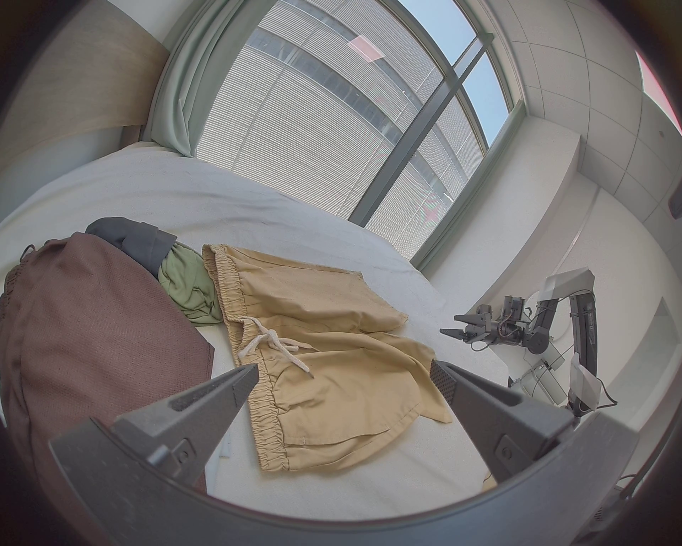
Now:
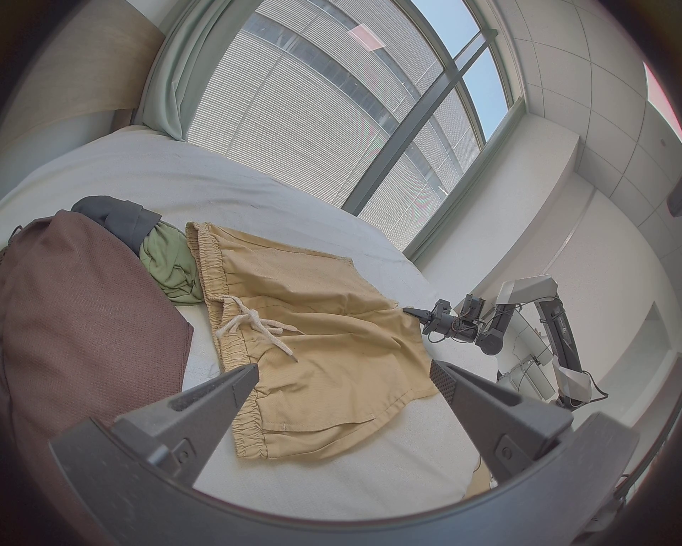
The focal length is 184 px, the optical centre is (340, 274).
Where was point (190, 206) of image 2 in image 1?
[203, 225]
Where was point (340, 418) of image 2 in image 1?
[356, 430]
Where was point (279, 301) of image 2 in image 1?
[295, 320]
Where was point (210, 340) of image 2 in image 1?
[230, 360]
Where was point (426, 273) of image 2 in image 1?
[434, 282]
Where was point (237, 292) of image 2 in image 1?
[254, 312]
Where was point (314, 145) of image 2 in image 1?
[320, 158]
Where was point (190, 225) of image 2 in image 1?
[206, 247]
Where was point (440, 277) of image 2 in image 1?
[448, 285]
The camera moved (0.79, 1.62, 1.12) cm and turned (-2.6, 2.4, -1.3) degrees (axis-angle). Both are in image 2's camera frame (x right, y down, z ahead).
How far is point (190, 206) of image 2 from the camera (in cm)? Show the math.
In image 1: (203, 225)
Lens distortion: too large to triangulate
Depth ~ 32.0 cm
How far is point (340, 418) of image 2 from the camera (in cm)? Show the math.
In image 1: (356, 430)
Lens distortion: too large to triangulate
Depth ~ 19.3 cm
